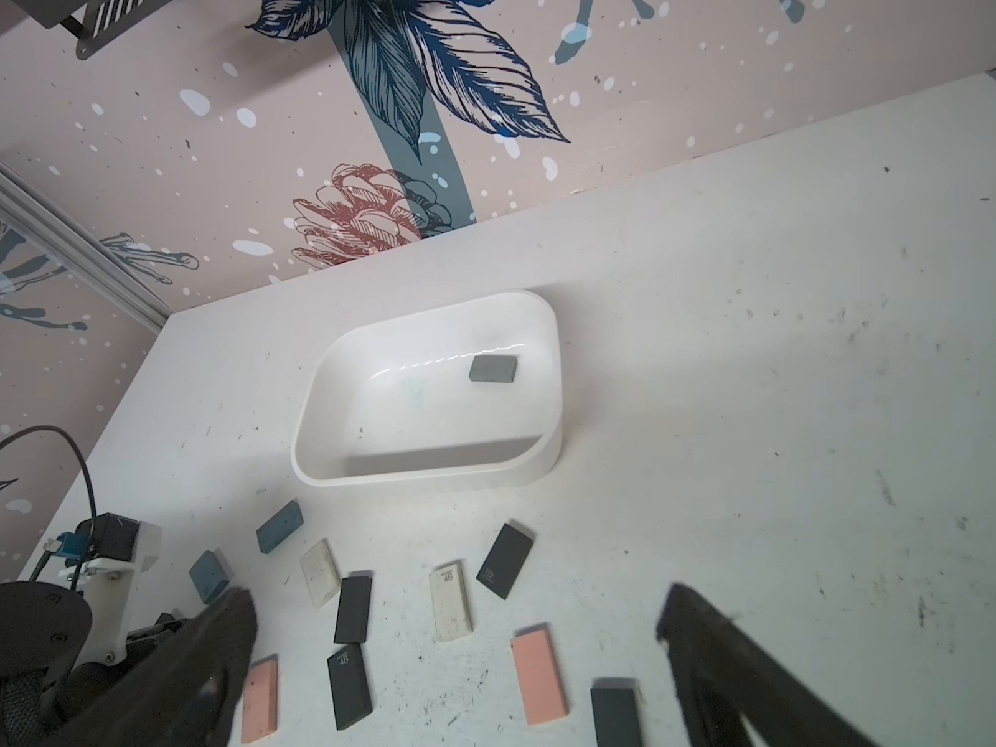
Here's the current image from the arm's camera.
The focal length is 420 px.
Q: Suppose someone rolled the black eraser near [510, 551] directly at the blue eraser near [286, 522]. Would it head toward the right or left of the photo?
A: left
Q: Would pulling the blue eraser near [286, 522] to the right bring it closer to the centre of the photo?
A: yes
